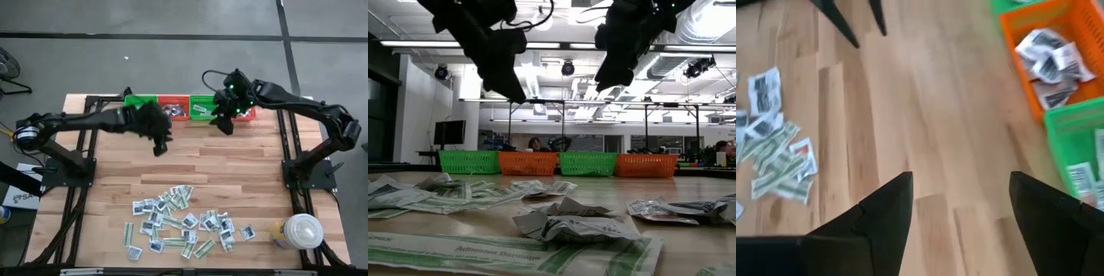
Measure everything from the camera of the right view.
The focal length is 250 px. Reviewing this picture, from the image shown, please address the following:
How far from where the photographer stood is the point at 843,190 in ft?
1.12

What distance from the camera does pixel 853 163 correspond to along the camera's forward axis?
0.35 metres

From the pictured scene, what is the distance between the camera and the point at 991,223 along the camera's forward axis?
0.916ft

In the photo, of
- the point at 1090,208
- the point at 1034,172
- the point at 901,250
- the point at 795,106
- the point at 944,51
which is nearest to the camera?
the point at 1090,208

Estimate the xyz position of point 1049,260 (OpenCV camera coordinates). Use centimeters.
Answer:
(3.9, 3.8, 7.2)

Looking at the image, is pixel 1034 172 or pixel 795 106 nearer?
pixel 1034 172

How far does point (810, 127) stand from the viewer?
39.3cm

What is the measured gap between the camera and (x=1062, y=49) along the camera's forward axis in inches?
11.84

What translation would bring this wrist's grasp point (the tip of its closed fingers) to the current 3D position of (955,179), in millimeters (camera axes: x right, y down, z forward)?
(25, 33, 200)

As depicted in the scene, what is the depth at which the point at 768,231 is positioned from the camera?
348mm

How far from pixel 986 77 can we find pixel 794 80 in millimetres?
318

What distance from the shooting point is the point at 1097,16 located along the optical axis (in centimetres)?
27.8

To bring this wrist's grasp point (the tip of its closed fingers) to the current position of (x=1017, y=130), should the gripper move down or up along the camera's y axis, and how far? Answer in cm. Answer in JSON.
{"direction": "up", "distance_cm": 2.9}

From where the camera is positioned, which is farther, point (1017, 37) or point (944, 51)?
point (944, 51)

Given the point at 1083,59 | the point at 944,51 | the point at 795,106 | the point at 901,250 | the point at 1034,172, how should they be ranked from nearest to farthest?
the point at 901,250
the point at 1034,172
the point at 1083,59
the point at 944,51
the point at 795,106

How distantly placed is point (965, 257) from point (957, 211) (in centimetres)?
5.1

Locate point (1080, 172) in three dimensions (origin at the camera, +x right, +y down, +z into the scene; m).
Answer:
(0.179, 0.039, 0.262)

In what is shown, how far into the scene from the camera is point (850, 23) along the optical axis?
45.5 centimetres

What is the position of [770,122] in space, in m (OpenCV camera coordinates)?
(-0.232, -0.023, 0.405)

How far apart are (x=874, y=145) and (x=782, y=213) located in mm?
155

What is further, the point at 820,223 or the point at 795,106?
the point at 795,106

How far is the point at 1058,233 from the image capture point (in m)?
0.07

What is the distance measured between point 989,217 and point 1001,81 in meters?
0.18

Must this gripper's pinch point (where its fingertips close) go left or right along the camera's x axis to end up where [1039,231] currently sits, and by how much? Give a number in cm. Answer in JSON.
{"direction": "right", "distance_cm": 1.9}

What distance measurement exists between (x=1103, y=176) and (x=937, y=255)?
20.4 cm

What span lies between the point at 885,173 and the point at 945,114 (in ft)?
0.38

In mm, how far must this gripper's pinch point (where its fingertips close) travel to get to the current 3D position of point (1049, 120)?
180
